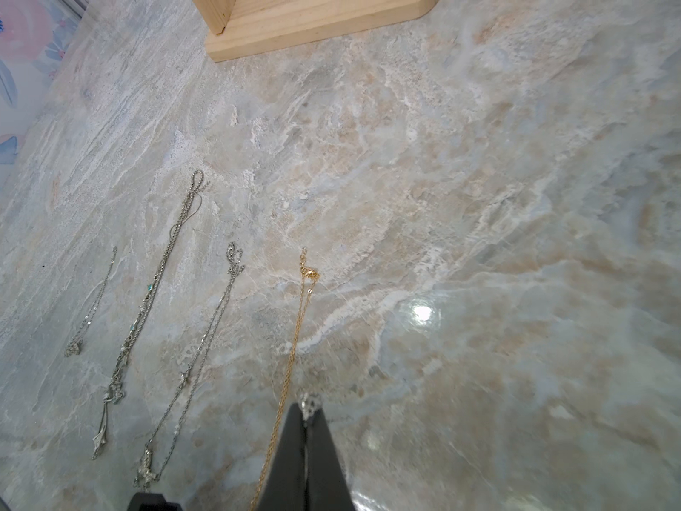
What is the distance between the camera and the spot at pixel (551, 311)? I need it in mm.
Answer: Approximately 155mm.
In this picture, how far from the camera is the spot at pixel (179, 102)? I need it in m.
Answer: 0.321m from the camera.
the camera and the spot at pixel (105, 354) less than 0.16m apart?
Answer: No
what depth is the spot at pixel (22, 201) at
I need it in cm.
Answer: I'd estimate 39.9cm.
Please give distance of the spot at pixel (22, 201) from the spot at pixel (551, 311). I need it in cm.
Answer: Close to 66.3cm.
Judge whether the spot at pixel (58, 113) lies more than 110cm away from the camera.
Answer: No
